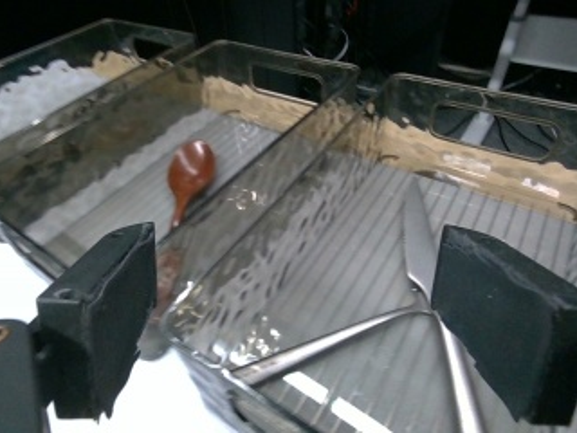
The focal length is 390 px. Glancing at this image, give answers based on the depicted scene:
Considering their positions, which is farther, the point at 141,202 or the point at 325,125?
the point at 141,202

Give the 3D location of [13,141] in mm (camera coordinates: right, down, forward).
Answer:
(-204, -55, 273)

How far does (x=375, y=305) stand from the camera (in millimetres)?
250

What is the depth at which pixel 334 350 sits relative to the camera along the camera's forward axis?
22.9cm

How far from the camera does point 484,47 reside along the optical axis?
1.859m

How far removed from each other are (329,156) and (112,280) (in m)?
0.202

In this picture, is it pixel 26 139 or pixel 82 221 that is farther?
pixel 82 221

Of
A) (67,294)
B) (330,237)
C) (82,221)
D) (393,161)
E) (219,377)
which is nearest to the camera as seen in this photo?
(67,294)

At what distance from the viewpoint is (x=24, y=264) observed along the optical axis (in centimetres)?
28.3

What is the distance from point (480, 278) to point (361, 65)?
1.841m

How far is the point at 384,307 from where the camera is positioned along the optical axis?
24.9cm

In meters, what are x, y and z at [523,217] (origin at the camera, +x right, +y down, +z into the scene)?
(0.170, 0.001, 0.299)

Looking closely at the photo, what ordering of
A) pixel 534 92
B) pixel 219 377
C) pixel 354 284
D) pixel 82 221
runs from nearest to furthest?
pixel 219 377 → pixel 354 284 → pixel 82 221 → pixel 534 92

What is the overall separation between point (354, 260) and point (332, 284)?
2.5 centimetres

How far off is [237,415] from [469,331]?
4.96 inches

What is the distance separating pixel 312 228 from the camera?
0.274m

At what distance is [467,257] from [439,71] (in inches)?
82.15

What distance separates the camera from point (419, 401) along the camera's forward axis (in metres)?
0.209

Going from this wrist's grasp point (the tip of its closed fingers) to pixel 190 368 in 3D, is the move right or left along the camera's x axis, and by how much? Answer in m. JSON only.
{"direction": "left", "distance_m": 0.042}

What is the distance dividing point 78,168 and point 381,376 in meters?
0.264

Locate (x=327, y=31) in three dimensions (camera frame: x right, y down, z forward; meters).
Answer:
(0.155, -0.752, 1.608)

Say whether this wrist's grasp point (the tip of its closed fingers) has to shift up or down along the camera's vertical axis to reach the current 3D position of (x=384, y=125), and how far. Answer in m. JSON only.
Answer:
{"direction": "up", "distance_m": 0.082}

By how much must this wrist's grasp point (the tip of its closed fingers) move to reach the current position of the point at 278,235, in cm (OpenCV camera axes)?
(-0.5, 0.4, 11.7)

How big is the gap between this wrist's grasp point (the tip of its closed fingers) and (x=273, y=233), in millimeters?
111

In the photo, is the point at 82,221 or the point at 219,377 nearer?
the point at 219,377

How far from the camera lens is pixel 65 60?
0.430 metres

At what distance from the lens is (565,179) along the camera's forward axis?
0.959 feet
